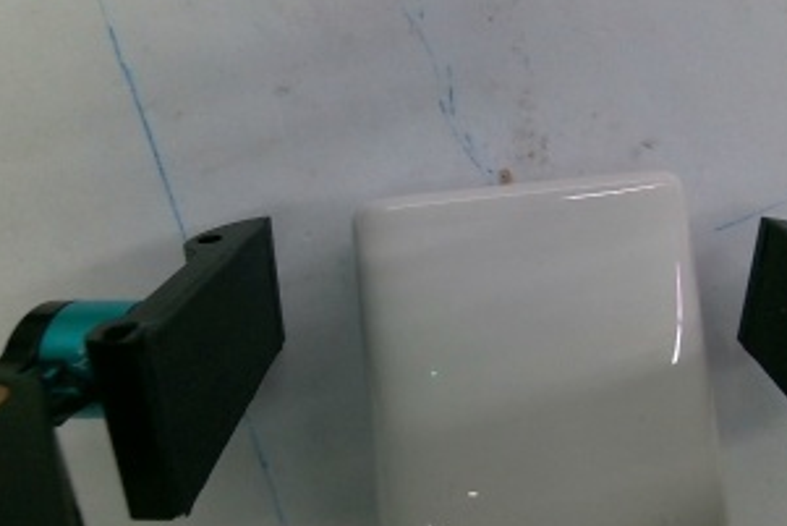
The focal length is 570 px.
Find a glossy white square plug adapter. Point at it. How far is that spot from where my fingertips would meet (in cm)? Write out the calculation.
Where the fingertips would meet: pixel (508, 278), depth ≈ 11.4 cm
Glossy white square plug adapter: pixel (547, 440), depth ≈ 7.4 cm
Ahead = object depth − fingertip depth = 7.4 − 11.4 = -4.0 cm
Right of the fingertips ≈ 0.2 cm
Down from the fingertips ≈ 1.9 cm
Distance = √(ahead² + right² + down²) = √((-4.0)² + 0.2² + 1.9²) = 4.4 cm
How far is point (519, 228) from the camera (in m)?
0.08
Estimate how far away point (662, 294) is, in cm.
7.7
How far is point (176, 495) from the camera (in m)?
0.06
